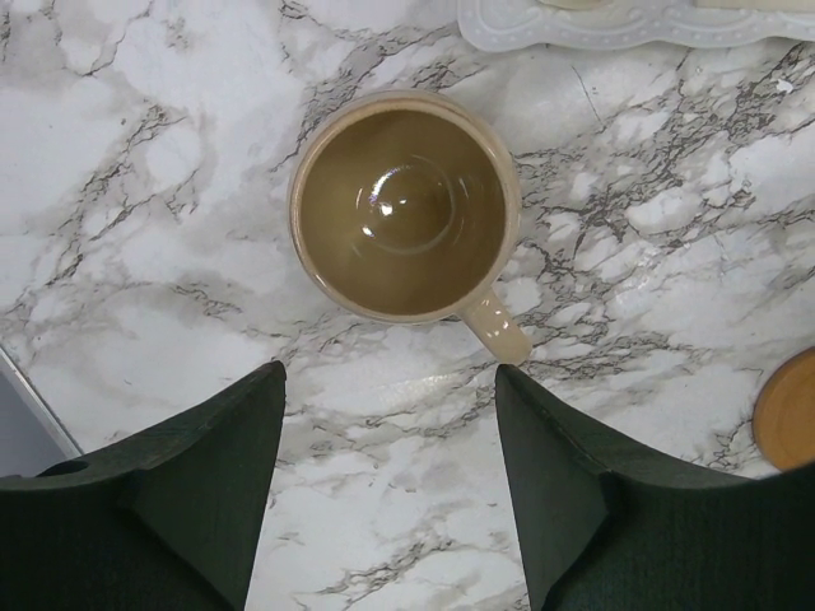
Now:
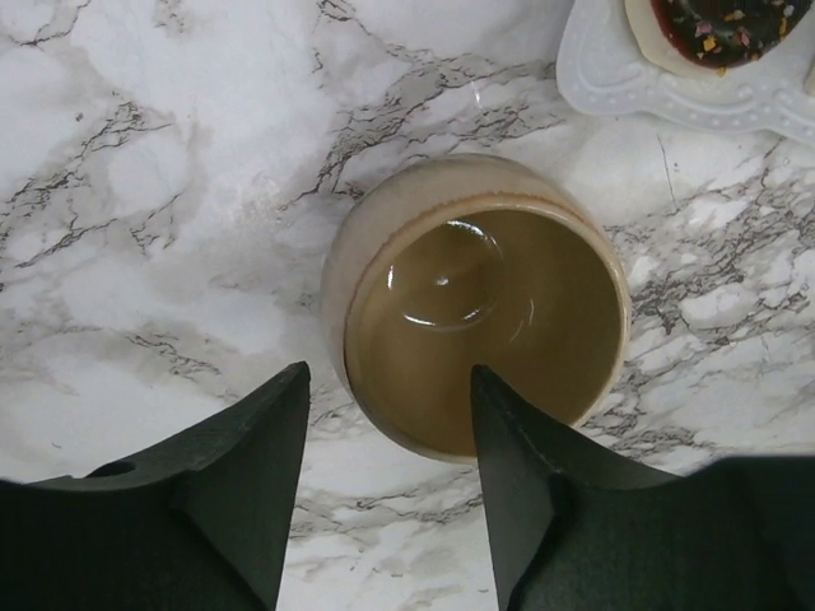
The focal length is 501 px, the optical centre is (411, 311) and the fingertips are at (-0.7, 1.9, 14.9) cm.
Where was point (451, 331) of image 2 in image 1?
[416, 254]
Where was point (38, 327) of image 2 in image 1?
[108, 286]
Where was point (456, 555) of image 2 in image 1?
[461, 469]
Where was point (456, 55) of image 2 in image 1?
[389, 29]
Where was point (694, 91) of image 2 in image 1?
[588, 20]
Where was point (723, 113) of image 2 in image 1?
[614, 33]
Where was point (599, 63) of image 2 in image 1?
[500, 12]
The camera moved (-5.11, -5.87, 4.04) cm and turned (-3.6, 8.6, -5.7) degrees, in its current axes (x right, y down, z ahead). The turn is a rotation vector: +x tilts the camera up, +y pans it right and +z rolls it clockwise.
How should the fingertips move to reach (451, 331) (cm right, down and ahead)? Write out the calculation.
Same point in image 1: (416, 254)
Lens distortion: small
Corrected for the turn = (416, 254) rotated by (3.6, -8.6, 5.7) degrees = (348, 218)
Shift in y = 218 - 331 = -113 px
Pixels from centre = 218 - 311 = -93 px
Depth = (focal length × move down - pixels from centre × move ahead) / shift = (501 × (-5.87) - (-93) × 4.04) / (-113) = (-2940.87 - (-375.72)) / (-113) = -2565.15 / (-113) = 22.7 cm
Right of the camera = (x - centre x) × depth / focal length = (451 - 411) × 22.7 / 501 = 1.8 cm
Down from the camera = (y - centre y) × depth / focal length = (331 - 311) × 22.7 / 501 = 0.9 cm
From the fingertips = (right, down, depth) - fingertips = (1.8, 0.9, 22.7) - (-0.7, 1.9, 14.9) = (2.5, -1.0, 7.8) cm
Would the fingertips close on that exact spot? no
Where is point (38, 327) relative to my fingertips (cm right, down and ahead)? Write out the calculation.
Same point in image 1: (108, 286)
Lens distortion: small
Corrected for the turn = (108, 286) rotated by (3.6, -8.6, 5.7) degrees = (-2, 212)
Shift in y = 212 - 327 = -115 px
Pixels from centre = 212 - 311 = -99 px
Depth = (focal length × move down - pixels from centre × move ahead) / shift = (501 × (-5.87) - (-99) × 4.04) / (-115) = (-2940.87 - (-399.96)) / (-115) = -2540.91 / (-115) = 22.1 cm
Right of the camera ≈ -16.7 cm
Down from the camera ≈ 0.7 cm
From the fingertips = (right, down, depth) - fingertips = (-16.7, 0.7, 22.1) - (-0.7, 1.9, 14.9) = (-16.0, -1.2, 7.2) cm
Would the fingertips close on that exact spot? no
